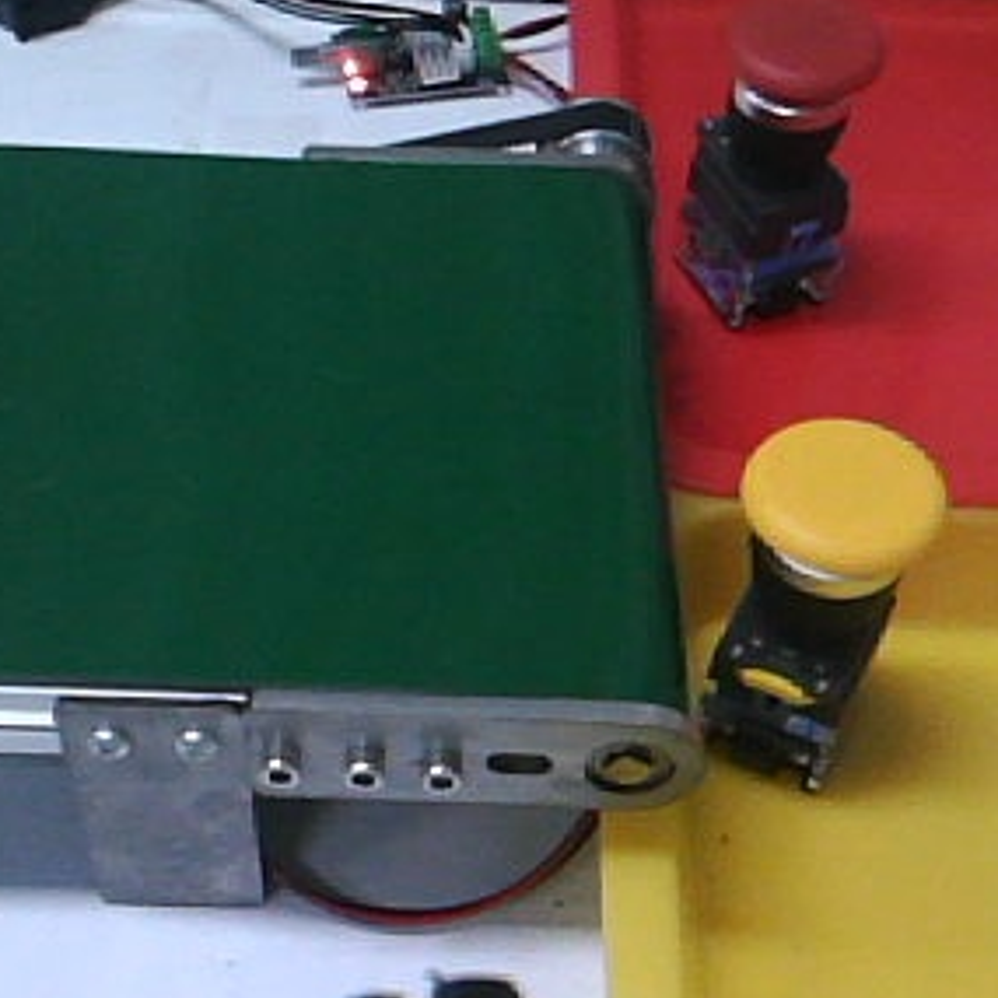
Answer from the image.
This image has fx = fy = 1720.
Tell me how wide the yellow button located at <849, 499> is.
1: 3.6 cm
2: 6.0 cm
1: 3.6 cm
Tell me the distance from the viewpoint to the yellow button located at <849, 499>.
1: 22.5 cm
2: 31.9 cm
3: 64.1 cm
4: 45.2 cm
2: 31.9 cm
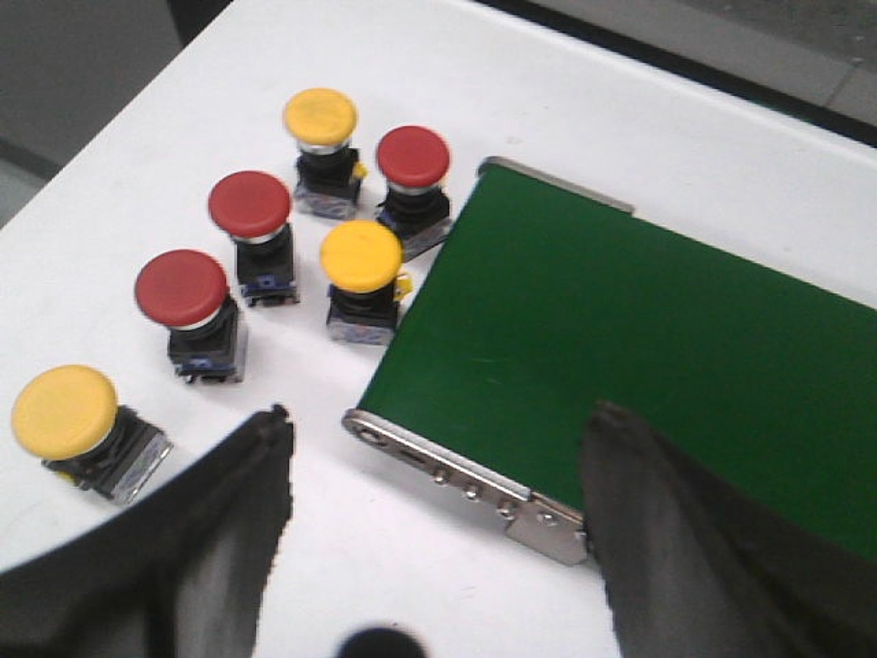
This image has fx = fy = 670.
Tell me how wide the large red button located at <248, 204> is.
1: 3.7 cm
2: 6.0 cm
1: 3.7 cm
Tell me the distance from the viewpoint to the yellow button located at <65, 410>.
1: 41.5 cm
2: 26.0 cm
2: 26.0 cm
